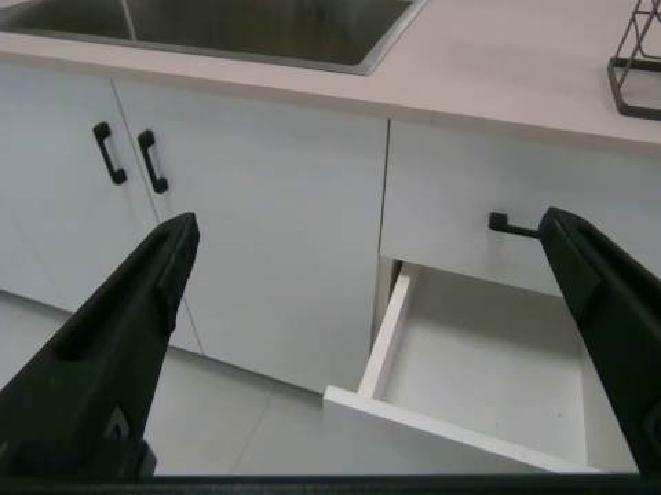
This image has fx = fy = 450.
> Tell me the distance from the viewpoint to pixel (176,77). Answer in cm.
About 55.3 centimetres.
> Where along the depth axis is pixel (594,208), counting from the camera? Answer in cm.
About 49.3 centimetres.
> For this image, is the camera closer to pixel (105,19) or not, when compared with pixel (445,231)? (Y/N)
N.
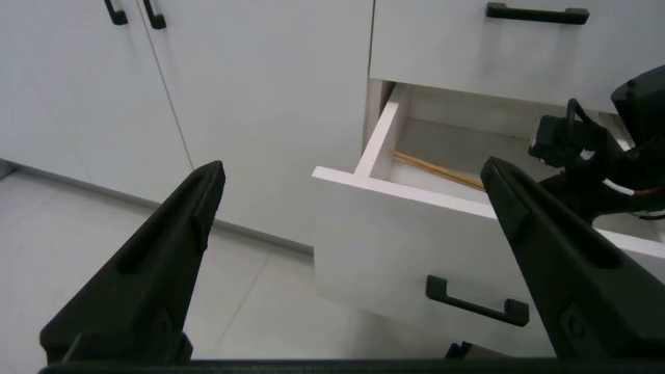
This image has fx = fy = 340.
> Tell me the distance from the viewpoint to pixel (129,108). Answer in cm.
About 68.5 centimetres.
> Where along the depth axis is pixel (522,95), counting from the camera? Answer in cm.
About 44.3 centimetres.
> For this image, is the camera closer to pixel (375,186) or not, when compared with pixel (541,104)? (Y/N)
Y.
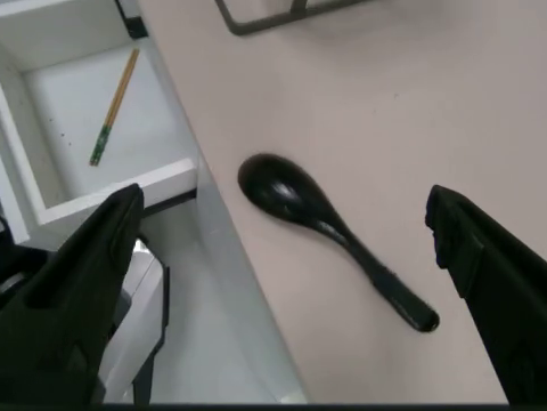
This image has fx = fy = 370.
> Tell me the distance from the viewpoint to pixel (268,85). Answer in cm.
About 26.7 centimetres.
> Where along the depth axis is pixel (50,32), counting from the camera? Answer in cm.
About 56.5 centimetres.
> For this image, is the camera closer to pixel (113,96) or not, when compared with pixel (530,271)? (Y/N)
N.
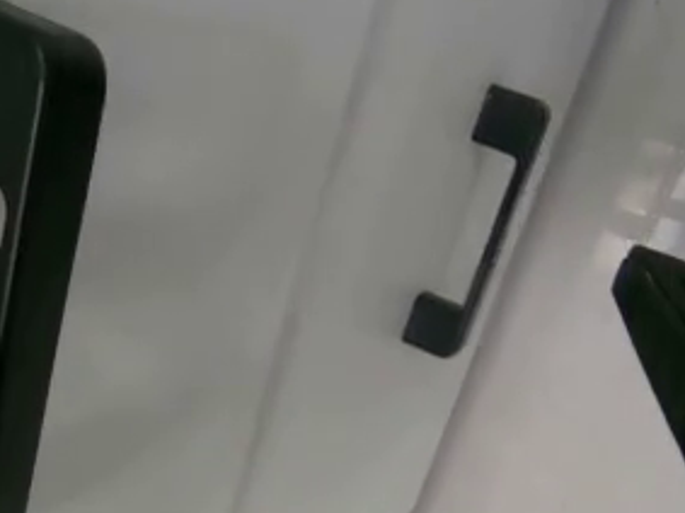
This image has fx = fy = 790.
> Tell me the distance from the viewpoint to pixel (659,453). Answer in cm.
About 45.1 centimetres.
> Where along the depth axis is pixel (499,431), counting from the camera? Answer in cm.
About 48.0 centimetres.
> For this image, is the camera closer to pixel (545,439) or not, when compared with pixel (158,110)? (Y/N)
N.
